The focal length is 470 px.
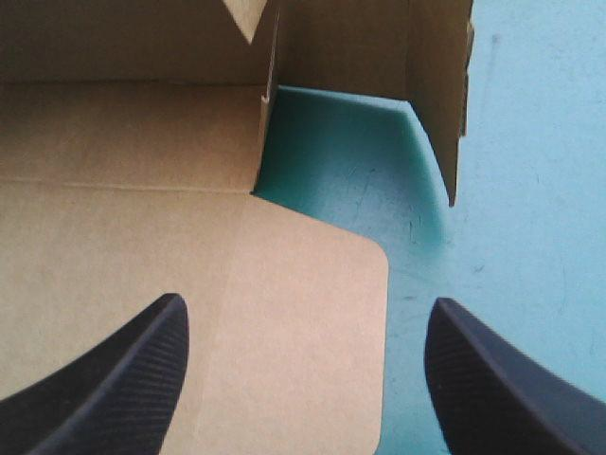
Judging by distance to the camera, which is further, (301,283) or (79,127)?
(79,127)

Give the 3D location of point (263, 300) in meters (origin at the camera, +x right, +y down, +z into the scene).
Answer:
(-0.023, 0.057, 0.280)

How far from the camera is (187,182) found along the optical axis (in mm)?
330

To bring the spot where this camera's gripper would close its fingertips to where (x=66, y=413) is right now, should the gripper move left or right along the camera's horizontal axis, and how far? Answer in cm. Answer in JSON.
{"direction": "left", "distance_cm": 3.5}

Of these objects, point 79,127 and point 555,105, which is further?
point 79,127

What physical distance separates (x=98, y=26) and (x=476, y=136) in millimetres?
259

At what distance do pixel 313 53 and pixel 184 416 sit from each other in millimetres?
234

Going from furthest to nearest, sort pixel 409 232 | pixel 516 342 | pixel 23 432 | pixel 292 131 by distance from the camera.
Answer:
1. pixel 292 131
2. pixel 409 232
3. pixel 516 342
4. pixel 23 432

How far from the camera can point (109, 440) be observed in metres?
0.08

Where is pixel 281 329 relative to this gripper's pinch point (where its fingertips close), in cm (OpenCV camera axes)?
(-1.3, 3.9, 14.8)

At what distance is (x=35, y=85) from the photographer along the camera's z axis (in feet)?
1.31

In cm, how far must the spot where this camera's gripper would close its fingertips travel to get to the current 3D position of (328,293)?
15.6

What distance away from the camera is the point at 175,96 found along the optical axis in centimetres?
37.0

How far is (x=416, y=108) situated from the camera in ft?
1.01

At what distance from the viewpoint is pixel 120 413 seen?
8.2 centimetres

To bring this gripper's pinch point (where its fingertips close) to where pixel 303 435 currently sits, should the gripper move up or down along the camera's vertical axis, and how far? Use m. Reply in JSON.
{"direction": "down", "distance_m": 0.086}

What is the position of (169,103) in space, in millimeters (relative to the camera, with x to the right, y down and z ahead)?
(-103, -80, 368)

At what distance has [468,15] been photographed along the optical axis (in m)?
0.20

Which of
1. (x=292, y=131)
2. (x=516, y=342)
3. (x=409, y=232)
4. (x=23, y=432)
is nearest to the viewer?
(x=23, y=432)

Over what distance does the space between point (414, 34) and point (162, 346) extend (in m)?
0.23

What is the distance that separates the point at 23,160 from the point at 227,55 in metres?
0.18

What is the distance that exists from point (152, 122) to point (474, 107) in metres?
0.24

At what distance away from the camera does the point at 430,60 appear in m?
0.26

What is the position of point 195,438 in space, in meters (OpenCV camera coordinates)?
(-0.056, 0.124, 0.250)

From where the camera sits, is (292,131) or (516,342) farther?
(292,131)

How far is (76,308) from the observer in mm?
296

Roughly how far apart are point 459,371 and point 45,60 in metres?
0.37
